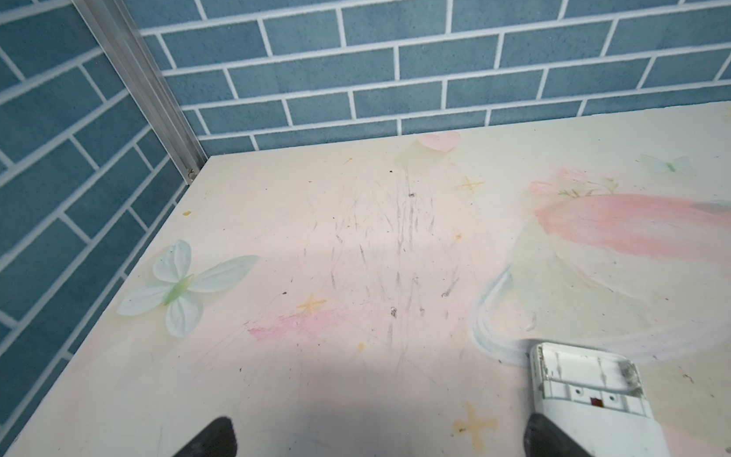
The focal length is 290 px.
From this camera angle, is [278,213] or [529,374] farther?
[278,213]

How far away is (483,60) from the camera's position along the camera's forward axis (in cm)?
38.5

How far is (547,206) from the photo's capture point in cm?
27.5

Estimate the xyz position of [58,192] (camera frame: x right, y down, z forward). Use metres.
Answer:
(-0.295, -0.032, 0.299)

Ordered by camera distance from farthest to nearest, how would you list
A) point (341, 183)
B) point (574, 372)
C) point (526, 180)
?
point (341, 183)
point (526, 180)
point (574, 372)

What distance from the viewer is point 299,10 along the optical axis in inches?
14.37

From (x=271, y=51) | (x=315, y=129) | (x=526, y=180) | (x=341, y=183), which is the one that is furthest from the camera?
(x=315, y=129)

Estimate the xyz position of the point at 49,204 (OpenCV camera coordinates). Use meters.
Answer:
(-0.295, -0.020, 0.290)

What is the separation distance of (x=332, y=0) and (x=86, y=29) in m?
0.269

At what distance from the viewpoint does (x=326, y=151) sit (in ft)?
1.328

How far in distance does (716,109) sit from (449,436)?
1.601ft

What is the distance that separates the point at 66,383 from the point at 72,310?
0.351 ft

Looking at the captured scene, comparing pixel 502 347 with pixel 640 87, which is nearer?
pixel 502 347

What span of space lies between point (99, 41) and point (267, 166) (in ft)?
0.694

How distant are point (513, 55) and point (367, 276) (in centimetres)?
32.9

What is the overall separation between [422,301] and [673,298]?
0.570 feet

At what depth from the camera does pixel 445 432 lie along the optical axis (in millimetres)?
156

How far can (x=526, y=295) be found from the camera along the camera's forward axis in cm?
21.1

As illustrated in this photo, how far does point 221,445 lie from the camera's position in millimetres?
81

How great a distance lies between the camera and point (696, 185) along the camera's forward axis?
0.885 ft

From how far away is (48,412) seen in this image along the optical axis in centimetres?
20.2

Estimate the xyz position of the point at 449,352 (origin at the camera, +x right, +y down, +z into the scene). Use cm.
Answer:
(5.6, 7.8, 18.8)

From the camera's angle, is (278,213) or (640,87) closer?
(278,213)
